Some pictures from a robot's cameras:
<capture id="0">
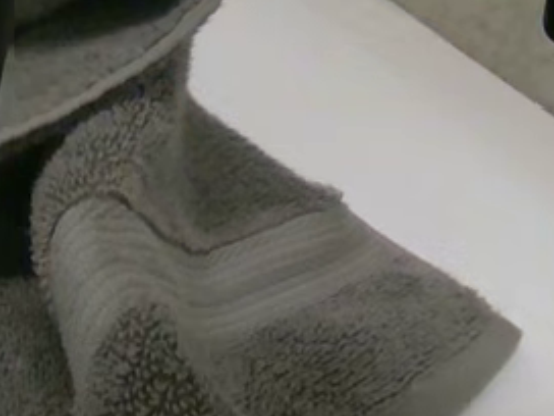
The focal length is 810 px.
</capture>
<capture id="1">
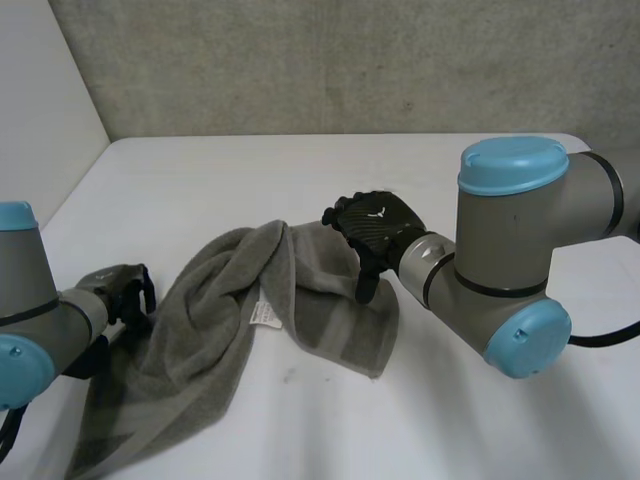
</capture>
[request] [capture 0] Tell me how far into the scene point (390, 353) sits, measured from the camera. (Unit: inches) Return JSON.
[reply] {"answer_in": 11.0}
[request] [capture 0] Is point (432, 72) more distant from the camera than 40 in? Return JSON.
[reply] {"answer": false}
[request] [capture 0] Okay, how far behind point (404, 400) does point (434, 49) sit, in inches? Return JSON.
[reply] {"answer_in": 18.0}
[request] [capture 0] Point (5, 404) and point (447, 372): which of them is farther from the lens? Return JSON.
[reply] {"answer": "point (447, 372)"}
